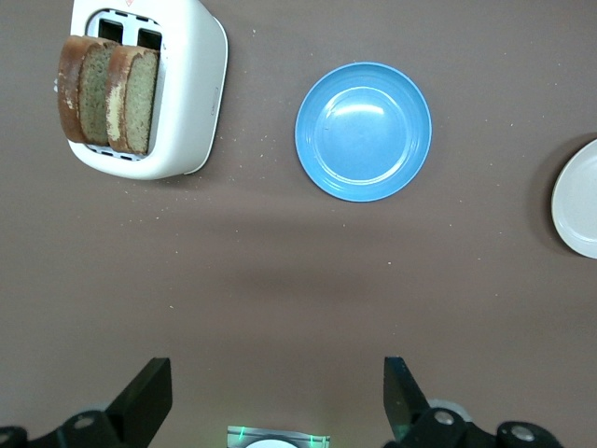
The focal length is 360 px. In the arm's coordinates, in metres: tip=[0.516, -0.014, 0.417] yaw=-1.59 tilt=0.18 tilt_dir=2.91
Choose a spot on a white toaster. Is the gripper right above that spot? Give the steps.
White toaster: at (190, 89)
Where the gripper would land: (304, 197)
Gap right in the picture ≈ -0.122 m
Gap up in the picture ≈ 0.151 m
Picture right, in the arm's axes = (cos(yaw), sin(yaw)) = (cos(-1.59), sin(-1.59)) = (-0.019, -1.000)
Picture up, in the arm's axes = (-sin(yaw), cos(yaw)) = (1.000, -0.019)
Move = gap right × picture right + gap up × picture up = -0.122 × (-0.019, -1.000) + 0.151 × (1.000, -0.019) = (0.153, 0.119) m
New position = tip + move = (0.516, -0.014) + (0.153, 0.119) = (0.669, 0.105) m
Length of the move = √(0.153² + 0.119²) = 0.194 m
Lined up (within 0.02 m)? 0.194 ≥ 0.02, so no
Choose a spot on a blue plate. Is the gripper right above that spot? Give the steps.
Blue plate: at (364, 131)
Where the gripper would land: (304, 197)
Gap right in the picture ≈ 0.091 m
Gap up in the picture ≈ 0.100 m
Picture right, in the arm's axes = (cos(yaw), sin(yaw)) = (cos(-1.59), sin(-1.59)) = (-0.019, -1.000)
Picture up, in the arm's axes = (-sin(yaw), cos(yaw)) = (1.000, -0.019)
Move = gap right × picture right + gap up × picture up = 0.091 × (-0.019, -1.000) + 0.100 × (1.000, -0.019) = (0.098, -0.093) m
New position = tip + move = (0.516, -0.014) + (0.098, -0.093) = (0.614, -0.107) m
Length of the move = √(0.098² + (-0.093)²) = 0.135 m
Lined up (within 0.02 m)? 0.135 ≥ 0.02, so no
